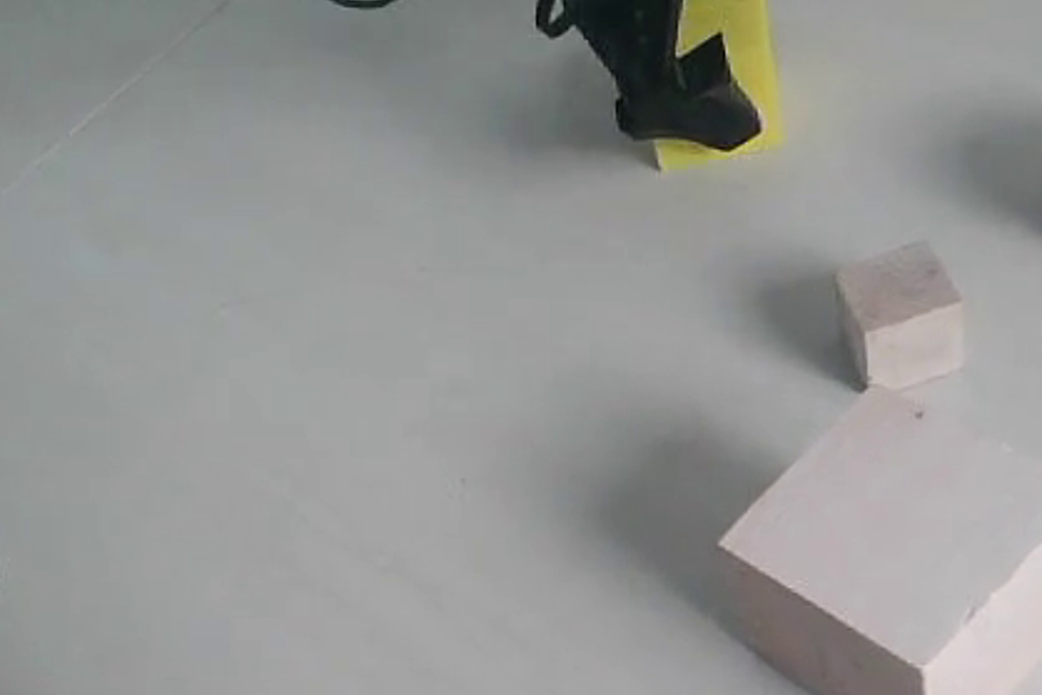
Looking through the camera, the plywood cube located at (908,564) is about 38 centimeters away.
The real-world width of the plywood cube located at (908,564) is close to 11 centimeters.
